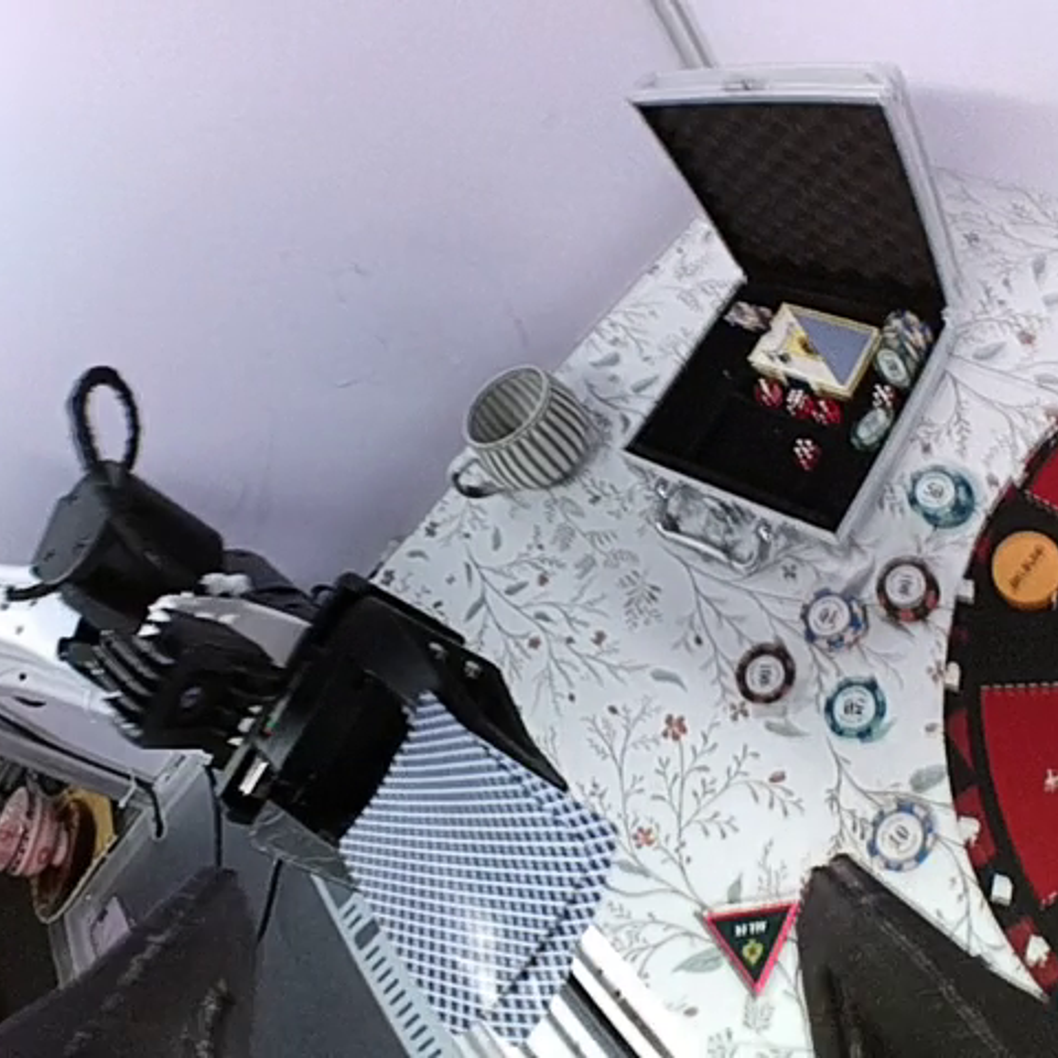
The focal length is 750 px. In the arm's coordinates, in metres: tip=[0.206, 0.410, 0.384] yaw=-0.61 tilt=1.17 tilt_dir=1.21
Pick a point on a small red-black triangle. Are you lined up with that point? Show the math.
Small red-black triangle: pixel (750, 935)
Where the gripper would land, going straight down: (870, 957)
Offset right in the image ≈ -0.070 m
Offset up in the image ≈ 0.028 m
Image right, in the arm's axes = (cos(yaw), sin(yaw)) = (cos(-0.61), sin(-0.61)) = (0.820, -0.573)
Image up, in the arm's axes = (-sin(yaw), cos(yaw)) = (0.573, 0.820)
Move = offset right × image right + offset up × image up = -0.070 × (0.820, -0.573) + 0.028 × (0.573, 0.820) = (-0.041, 0.063) m
Target = tip + move = (0.206, 0.410) + (-0.041, 0.063) = (0.165, 0.473) m
Length of the move = √((-0.041)² + 0.063²) = 0.075 m
Lined up (within 0.02 m)? 0.075 ≥ 0.02, so no
